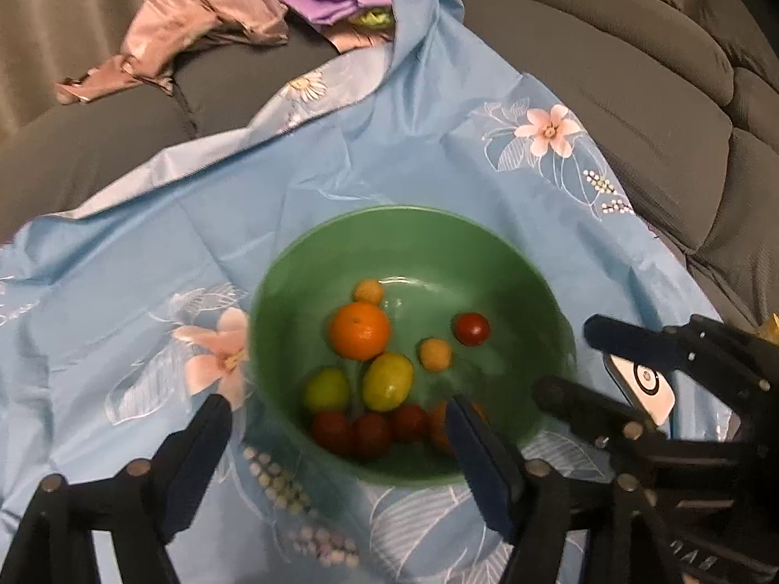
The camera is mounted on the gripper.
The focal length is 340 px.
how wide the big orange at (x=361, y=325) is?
4.5 centimetres.
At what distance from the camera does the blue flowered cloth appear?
27.6 centimetres.
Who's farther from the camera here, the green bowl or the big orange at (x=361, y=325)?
The green bowl.
